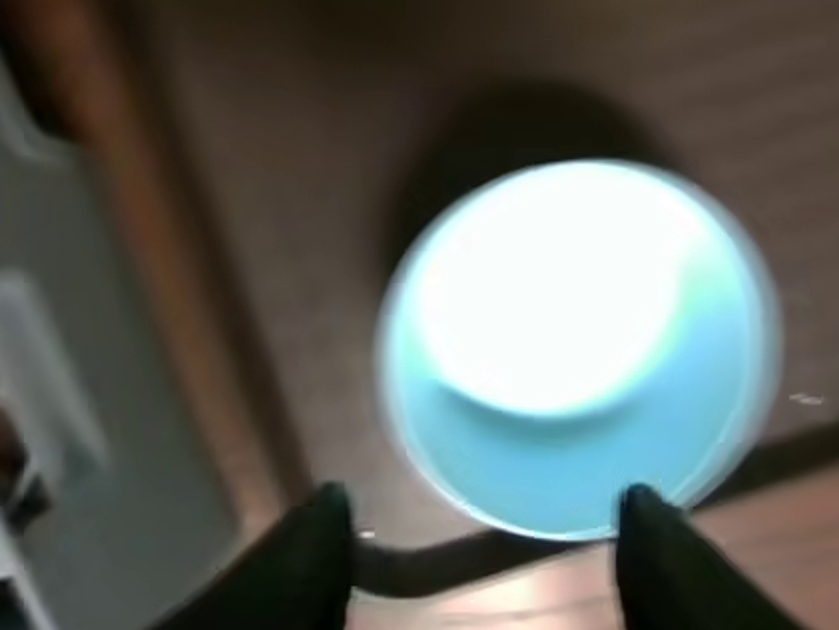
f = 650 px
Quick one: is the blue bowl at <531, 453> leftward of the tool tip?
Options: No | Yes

No

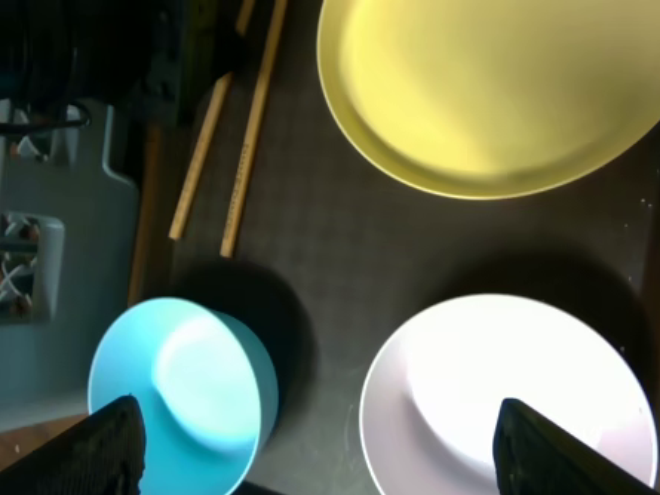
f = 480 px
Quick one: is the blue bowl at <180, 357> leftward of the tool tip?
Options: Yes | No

Yes

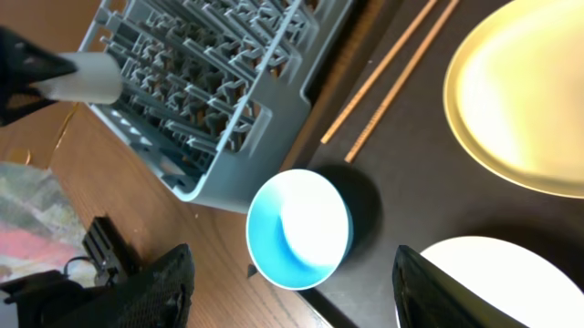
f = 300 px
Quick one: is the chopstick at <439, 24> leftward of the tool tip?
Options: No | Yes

No

